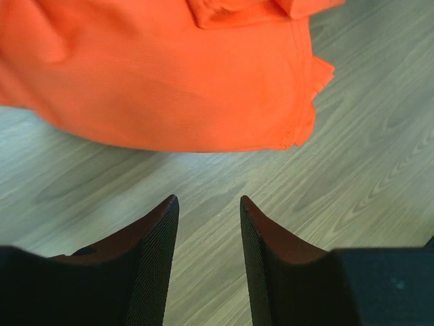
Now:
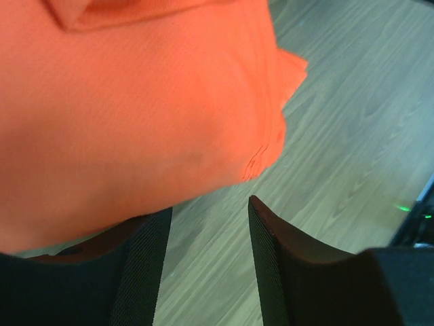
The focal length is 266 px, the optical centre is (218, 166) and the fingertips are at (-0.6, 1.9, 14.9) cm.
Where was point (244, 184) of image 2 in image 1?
[280, 155]
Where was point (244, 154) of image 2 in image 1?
[282, 124]
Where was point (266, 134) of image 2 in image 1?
[299, 113]
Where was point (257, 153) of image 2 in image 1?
[292, 126]
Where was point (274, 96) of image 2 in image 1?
[308, 87]
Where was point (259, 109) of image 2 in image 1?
[295, 92]
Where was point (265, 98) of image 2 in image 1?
[300, 86]
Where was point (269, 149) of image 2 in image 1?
[301, 125]
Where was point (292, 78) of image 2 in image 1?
[322, 77]
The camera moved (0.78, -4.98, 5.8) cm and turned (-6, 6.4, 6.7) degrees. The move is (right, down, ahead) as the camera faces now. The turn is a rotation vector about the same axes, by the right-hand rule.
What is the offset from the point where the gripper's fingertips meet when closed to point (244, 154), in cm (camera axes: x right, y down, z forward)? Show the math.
Match in image 1: (282, 124)
Lens distortion: small
Corrected for the turn = (282, 124) rotated by (6, -6.4, -6.7) degrees = (245, 90)
Disparity in y = 90 − 154 = -64 px
Pixels from centre = 90 − 166 = -76 px
Depth = (focal length × move down − pixels from centre × move ahead) / disparity = (266 × (-4.98) − (-76) × 5.8) / (-64) = (-1324.68 − (-440.8)) / (-64) = -883.88 / (-64) = 13.8 cm
Right of the camera = (x − centre x) × depth / focal length = (244 − 218) × 13.8 / 266 = 1.3 cm
Down from the camera = (y − centre y) × depth / focal length = (154 − 166) × 13.8 / 266 = -0.6 cm
From the fingertips = (right, down, depth) − fingertips = (1.3, -0.6, 13.8) − (-0.6, 1.9, 14.9) = (1.9, -2.5, -1.1) cm
Between the fingers? no
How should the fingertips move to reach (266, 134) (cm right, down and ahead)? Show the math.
Match in image 1: (299, 113)
Lens distortion: small
Corrected for the turn = (299, 113) rotated by (6, -6.4, -6.7) degrees = (261, 78)
Disparity in y = 78 − 134 = -56 px
Pixels from centre = 78 − 166 = -88 px
Depth = (focal length × move down − pixels from centre × move ahead) / disparity = (266 × (-4.98) − (-88) × 5.8) / (-56) = (-1324.68 − (-510.4)) / (-56) = -814.28 / (-56) = 14.5 cm
Right of the camera = (x − centre x) × depth / focal length = (266 − 218) × 14.5 / 266 = 2.6 cm
Down from the camera = (y − centre y) × depth / focal length = (134 − 166) × 14.5 / 266 = -1.7 cm
From the fingertips = (right, down, depth) − fingertips = (2.6, -1.7, 14.5) − (-0.6, 1.9, 14.9) = (3.2, -3.6, -0.4) cm
Between the fingers? no
